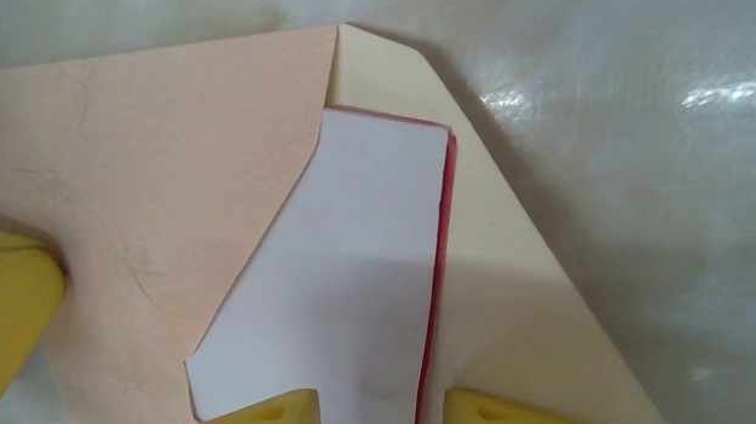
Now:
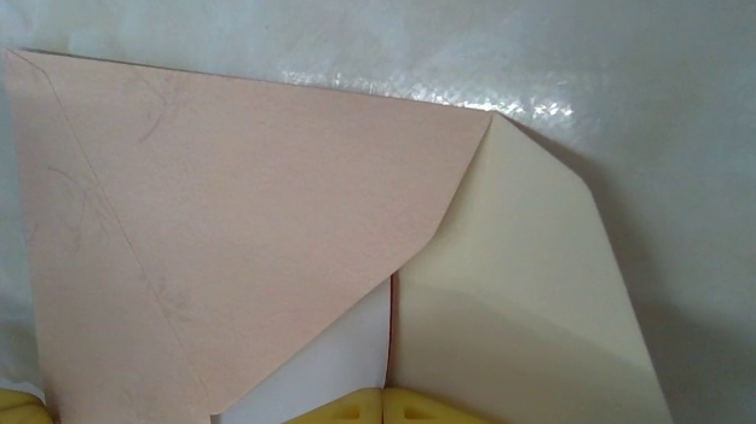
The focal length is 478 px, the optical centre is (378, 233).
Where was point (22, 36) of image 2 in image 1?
out of view
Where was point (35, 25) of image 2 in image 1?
out of view
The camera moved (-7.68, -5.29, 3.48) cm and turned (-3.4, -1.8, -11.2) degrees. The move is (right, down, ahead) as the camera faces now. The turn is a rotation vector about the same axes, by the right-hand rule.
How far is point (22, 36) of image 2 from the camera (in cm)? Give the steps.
Match in image 1: out of view, so can't triangulate
Depth ≈ 10.8 cm
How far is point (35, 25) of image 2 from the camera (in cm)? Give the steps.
Match in image 1: out of view, so can't triangulate
Depth ≈ 10.5 cm
